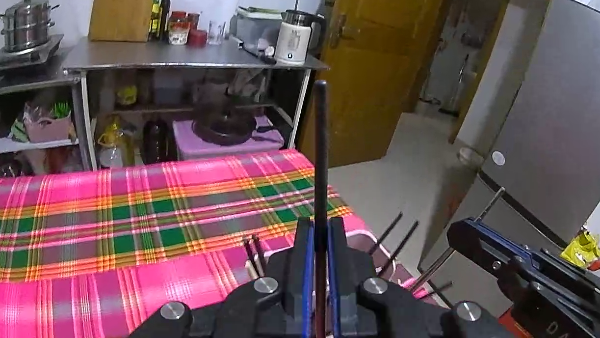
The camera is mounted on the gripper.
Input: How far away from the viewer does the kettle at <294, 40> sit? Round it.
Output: The depth of the kettle at <294, 40> is 4 feet.
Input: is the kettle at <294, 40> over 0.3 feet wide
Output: Yes
